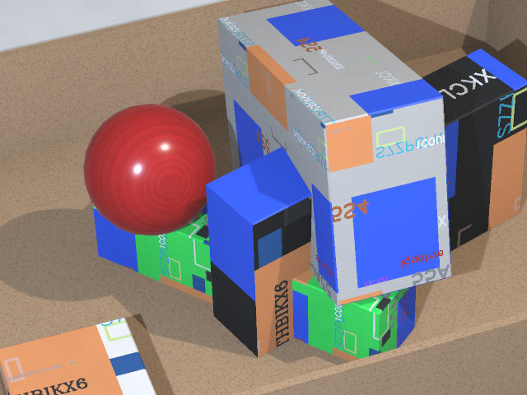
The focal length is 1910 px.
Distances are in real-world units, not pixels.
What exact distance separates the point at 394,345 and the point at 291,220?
9.2 centimetres

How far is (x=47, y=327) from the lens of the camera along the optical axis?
100.7 centimetres

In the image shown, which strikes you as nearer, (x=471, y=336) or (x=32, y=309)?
(x=471, y=336)

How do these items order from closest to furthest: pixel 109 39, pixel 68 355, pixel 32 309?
pixel 68 355 < pixel 32 309 < pixel 109 39

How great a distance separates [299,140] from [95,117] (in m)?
0.213

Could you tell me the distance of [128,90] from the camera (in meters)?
1.115

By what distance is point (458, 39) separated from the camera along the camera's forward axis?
1.179 meters

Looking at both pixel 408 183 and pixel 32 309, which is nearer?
pixel 408 183

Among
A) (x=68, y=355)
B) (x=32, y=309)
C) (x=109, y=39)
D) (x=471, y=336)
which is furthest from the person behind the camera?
(x=109, y=39)

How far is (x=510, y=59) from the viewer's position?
1159 millimetres

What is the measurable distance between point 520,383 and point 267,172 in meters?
0.163

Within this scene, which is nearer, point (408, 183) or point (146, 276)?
point (408, 183)

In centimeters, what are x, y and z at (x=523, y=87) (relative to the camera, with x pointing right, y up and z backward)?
(13.7, 5.8, -100.4)

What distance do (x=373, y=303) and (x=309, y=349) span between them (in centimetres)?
5.5

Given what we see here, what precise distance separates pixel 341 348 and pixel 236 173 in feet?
0.351

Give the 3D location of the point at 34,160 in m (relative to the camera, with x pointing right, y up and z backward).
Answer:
(-0.133, 0.021, -1.112)

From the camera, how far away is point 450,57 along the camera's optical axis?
117.8 cm

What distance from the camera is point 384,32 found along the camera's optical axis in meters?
1.155

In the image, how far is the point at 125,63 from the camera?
1.102 m

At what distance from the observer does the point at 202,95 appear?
1.137m

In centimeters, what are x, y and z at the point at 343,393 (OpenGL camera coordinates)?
(3.7, -9.1, -88.8)

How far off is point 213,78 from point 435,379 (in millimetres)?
297

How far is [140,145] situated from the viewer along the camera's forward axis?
95.2 centimetres
